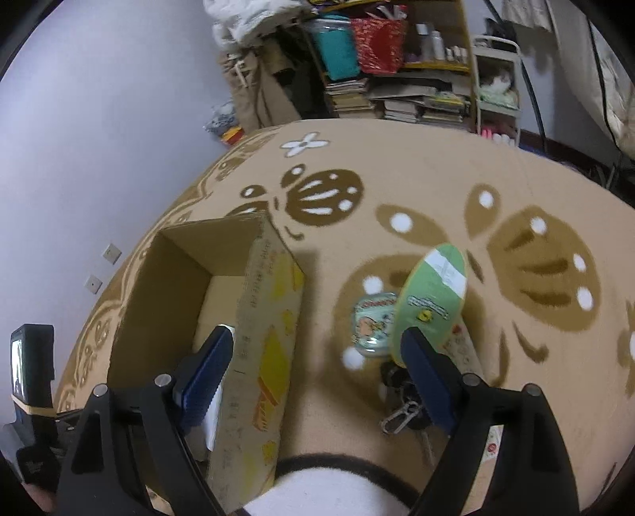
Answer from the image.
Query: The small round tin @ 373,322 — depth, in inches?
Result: 7.8
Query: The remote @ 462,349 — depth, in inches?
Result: 6.5
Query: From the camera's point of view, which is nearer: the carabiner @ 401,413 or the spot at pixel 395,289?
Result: carabiner @ 401,413
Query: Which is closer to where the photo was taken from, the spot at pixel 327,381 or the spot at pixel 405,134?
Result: spot at pixel 327,381
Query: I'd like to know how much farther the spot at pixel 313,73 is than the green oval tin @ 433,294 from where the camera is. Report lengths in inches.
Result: 29.9
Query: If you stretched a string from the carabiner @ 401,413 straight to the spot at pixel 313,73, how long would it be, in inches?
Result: 52.5
